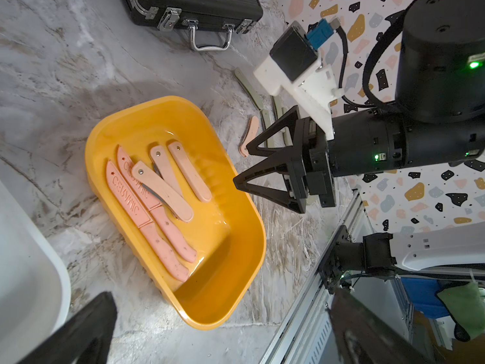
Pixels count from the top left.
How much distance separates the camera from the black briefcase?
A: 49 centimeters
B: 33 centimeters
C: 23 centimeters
B: 33 centimeters

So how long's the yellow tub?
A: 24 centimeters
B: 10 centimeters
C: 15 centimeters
A: 24 centimeters

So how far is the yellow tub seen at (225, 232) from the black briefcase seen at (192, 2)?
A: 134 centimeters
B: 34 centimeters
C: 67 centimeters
B: 34 centimeters

